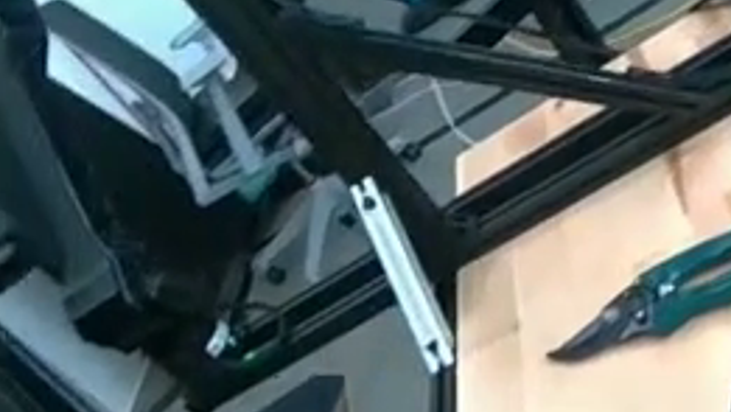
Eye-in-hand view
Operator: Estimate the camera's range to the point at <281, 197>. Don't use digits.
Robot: three hundred nine centimetres
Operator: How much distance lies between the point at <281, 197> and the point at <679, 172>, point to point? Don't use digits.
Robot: two hundred fifty-three centimetres
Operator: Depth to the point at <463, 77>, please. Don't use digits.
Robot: sixty-three centimetres
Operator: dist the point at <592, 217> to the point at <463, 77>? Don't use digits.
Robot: thirteen centimetres
